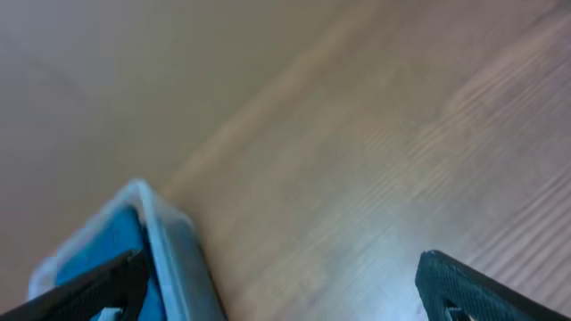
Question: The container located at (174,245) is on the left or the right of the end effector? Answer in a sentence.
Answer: With the gripper as reference, the container located at (174,245) sits to the left.

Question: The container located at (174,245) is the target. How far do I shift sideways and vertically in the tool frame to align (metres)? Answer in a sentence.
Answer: The alignment correction needed for the container located at (174,245) in gripper coordinates is 0.166 m left and 0.229 m down.

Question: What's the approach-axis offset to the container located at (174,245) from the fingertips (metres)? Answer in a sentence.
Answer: In the pointing direction, the distance still to close between the jaws and the container located at (174,245) is 0.270 m.

